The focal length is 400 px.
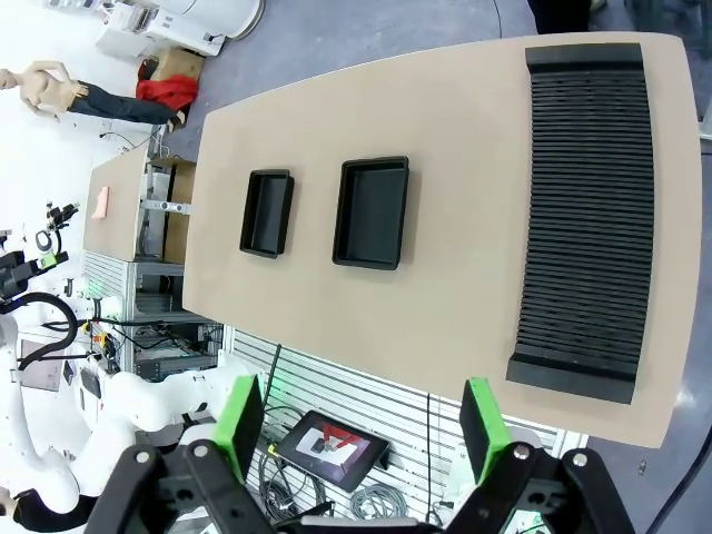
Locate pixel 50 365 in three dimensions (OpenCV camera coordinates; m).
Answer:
(-2.340, 0.675, 2.367)

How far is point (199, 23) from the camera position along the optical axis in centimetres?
238.1

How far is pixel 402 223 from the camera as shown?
2.117ft

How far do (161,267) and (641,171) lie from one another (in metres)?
2.09

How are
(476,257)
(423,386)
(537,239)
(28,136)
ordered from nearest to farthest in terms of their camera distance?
(537,239)
(476,257)
(423,386)
(28,136)

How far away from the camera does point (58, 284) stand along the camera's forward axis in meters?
2.27

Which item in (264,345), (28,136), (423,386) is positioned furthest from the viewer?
(28,136)

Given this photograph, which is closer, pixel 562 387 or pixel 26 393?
pixel 562 387

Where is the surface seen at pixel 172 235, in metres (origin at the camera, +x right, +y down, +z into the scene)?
(-1.095, -0.253, 2.211)

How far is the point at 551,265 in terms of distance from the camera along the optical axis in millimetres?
495

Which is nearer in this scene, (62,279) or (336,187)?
(336,187)

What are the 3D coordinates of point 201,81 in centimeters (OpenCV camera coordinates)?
(-127.1, -161.8, 285.2)

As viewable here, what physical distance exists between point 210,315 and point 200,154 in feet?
1.58

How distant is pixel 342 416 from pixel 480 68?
79.4 cm

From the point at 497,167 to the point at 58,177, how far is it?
350.8 cm

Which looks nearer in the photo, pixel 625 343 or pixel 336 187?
pixel 625 343

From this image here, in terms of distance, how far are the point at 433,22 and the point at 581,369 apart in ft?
5.71

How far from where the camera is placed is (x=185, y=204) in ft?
6.48

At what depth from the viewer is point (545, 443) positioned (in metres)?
0.62

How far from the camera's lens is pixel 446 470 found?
2.422 ft

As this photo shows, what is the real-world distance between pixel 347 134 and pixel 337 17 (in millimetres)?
1711

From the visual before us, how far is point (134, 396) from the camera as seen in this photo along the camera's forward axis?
32.59 inches

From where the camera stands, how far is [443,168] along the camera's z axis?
62.4 centimetres
